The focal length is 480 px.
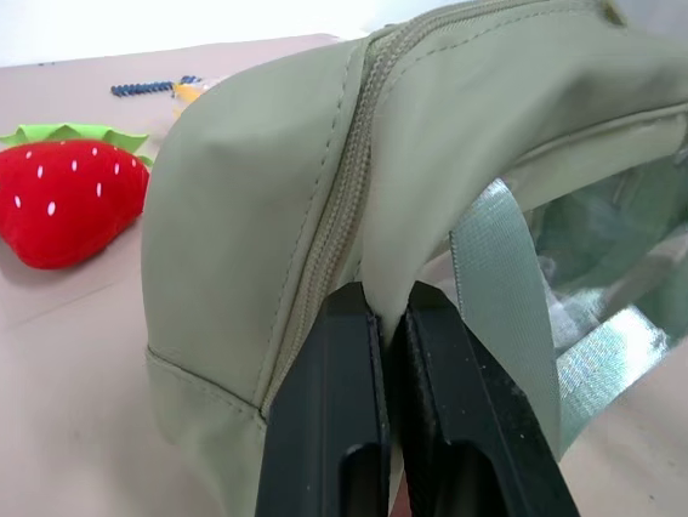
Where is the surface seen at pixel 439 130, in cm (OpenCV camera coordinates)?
(1.8, -2.4, 9.1)

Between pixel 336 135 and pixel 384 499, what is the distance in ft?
0.222

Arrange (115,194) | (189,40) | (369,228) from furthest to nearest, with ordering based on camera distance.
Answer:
(189,40), (115,194), (369,228)

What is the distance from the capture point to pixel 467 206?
86mm

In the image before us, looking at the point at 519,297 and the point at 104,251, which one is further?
the point at 104,251

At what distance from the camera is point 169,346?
0.436ft

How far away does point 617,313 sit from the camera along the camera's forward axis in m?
0.185

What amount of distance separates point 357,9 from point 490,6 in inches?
32.48

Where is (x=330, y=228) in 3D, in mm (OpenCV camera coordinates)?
(-3, -6, 102)

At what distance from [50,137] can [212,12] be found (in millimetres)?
443

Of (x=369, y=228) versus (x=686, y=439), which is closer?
(x=369, y=228)

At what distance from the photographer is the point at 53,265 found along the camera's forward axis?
255mm

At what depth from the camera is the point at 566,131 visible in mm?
109

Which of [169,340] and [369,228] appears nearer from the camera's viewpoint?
[369,228]

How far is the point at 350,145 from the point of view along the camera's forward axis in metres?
0.098

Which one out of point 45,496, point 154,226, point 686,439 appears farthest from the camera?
point 686,439

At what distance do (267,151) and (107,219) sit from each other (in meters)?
0.209

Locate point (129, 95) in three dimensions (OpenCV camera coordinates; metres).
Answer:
(-0.220, -0.167, 0.485)

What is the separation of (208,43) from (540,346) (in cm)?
69.9

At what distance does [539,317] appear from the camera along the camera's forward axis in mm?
100

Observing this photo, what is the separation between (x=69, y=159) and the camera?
26.8 centimetres

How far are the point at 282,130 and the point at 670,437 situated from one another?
0.237 m

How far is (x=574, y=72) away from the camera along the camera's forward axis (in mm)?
103
